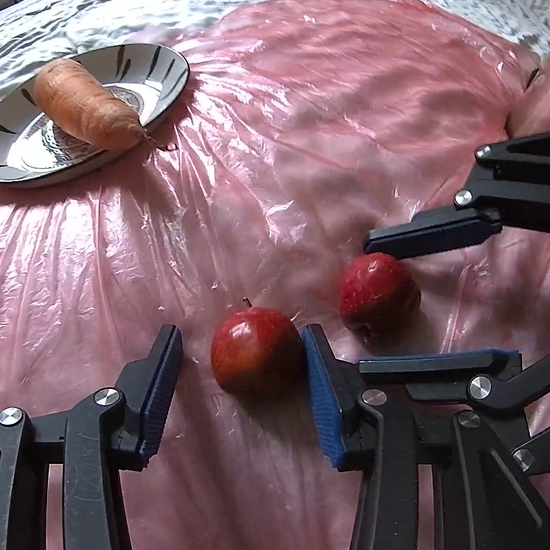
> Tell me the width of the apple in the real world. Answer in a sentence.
To fit around the apple, the fingers should spread 1.2 inches.
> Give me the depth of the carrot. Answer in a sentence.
Looking through the camera, the carrot is about 6.4 inches away.
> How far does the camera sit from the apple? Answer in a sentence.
The distance between the lens and the apple is 4.0 inches.
